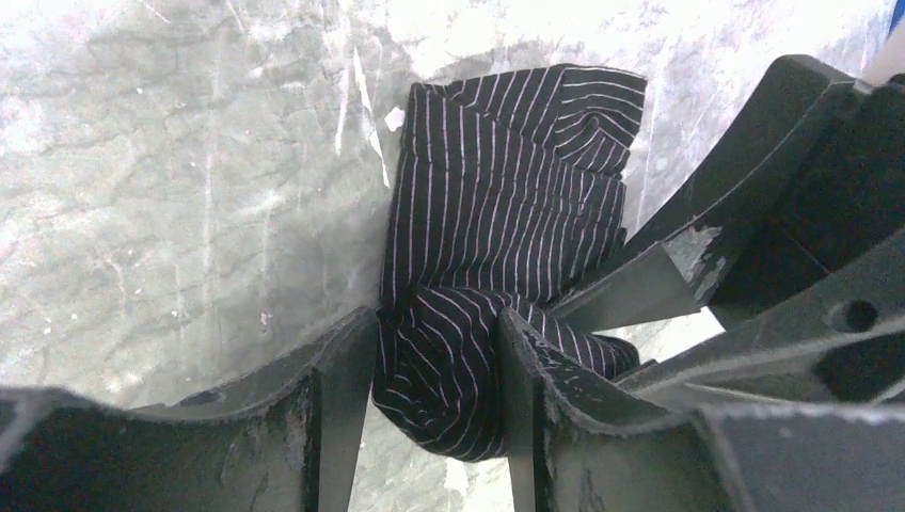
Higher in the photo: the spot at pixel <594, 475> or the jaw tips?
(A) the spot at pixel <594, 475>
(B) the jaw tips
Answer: (B)
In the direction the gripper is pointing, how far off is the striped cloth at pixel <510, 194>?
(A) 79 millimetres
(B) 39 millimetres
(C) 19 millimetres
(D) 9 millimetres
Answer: (B)
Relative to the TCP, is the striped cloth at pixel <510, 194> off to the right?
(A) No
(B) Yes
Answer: (B)
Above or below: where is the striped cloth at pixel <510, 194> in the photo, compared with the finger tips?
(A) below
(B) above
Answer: (B)
